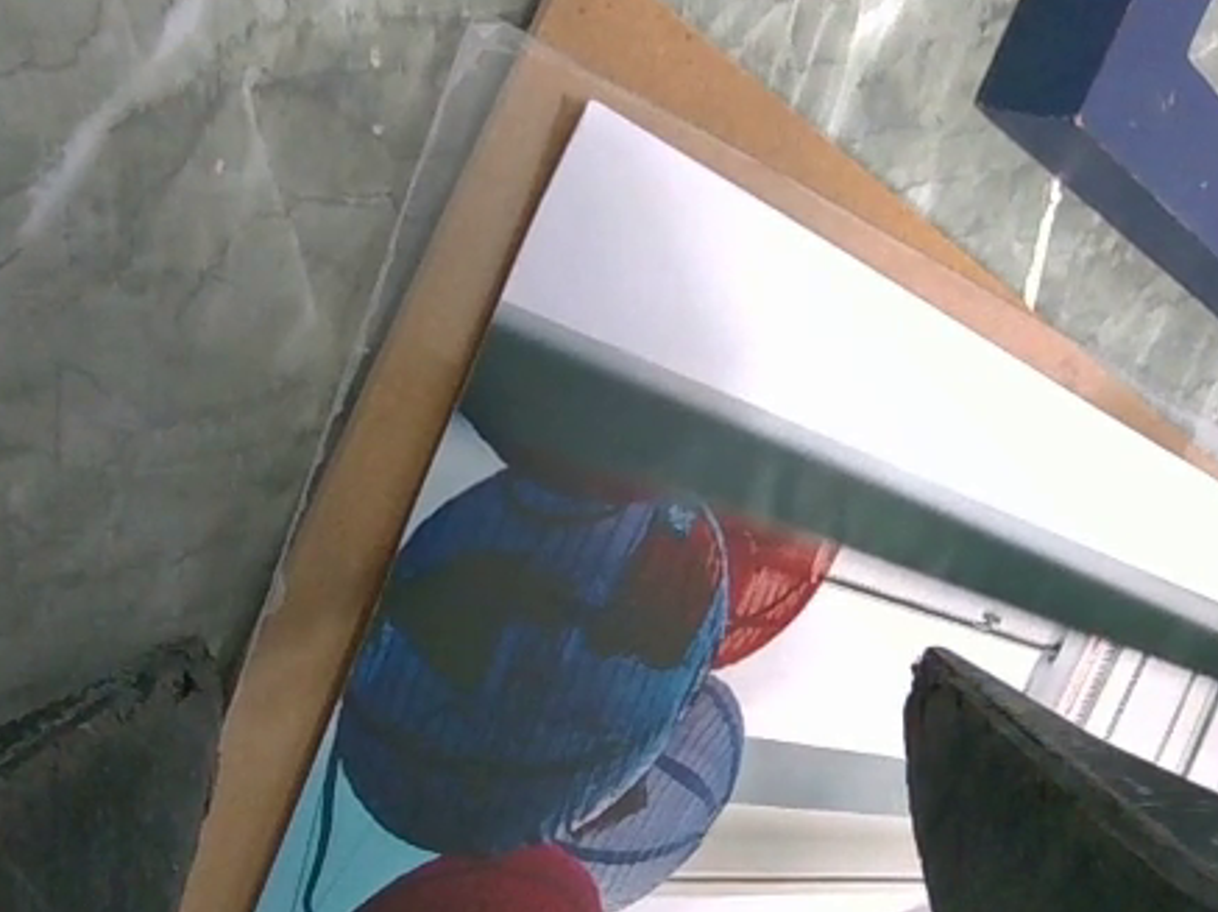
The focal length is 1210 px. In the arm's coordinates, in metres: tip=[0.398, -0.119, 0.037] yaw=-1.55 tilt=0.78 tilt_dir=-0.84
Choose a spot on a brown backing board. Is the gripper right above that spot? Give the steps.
Brown backing board: pixel (333, 570)
Going straight down, the gripper lands at: (457, 593)
Offset right in the image ≈ -0.018 m
Offset up in the image ≈ 0.008 m
Image right, in the arm's axes = (cos(yaw), sin(yaw)) = (cos(-1.55), sin(-1.55)) = (0.021, -1.000)
Image up, in the arm's axes = (-sin(yaw), cos(yaw)) = (1.000, 0.021)
Move = offset right × image right + offset up × image up = -0.018 × (0.021, -1.000) + 0.008 × (1.000, 0.021) = (0.008, 0.018) m
Target = tip + move = (0.398, -0.119) + (0.008, 0.018) = (0.406, -0.101) m
Distance to move = √(0.008² + 0.018²) = 0.01970 m
Lined up (within 0.02 m)? 0.01970 < 0.02, so yes
